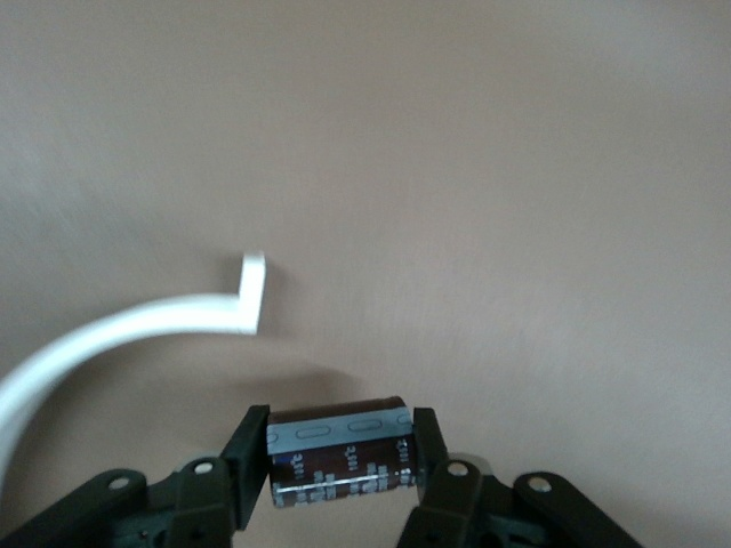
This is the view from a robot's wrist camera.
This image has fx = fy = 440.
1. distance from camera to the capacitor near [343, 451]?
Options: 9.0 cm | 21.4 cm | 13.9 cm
13.9 cm
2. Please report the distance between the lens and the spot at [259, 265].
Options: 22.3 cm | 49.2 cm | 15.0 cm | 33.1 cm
15.0 cm
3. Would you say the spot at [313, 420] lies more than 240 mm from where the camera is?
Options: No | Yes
No
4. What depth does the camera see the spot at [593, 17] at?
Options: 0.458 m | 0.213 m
0.213 m
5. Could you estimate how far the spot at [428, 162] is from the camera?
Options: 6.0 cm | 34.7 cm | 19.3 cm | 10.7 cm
19.3 cm
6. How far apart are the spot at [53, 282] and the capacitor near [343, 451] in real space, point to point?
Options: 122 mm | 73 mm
122 mm
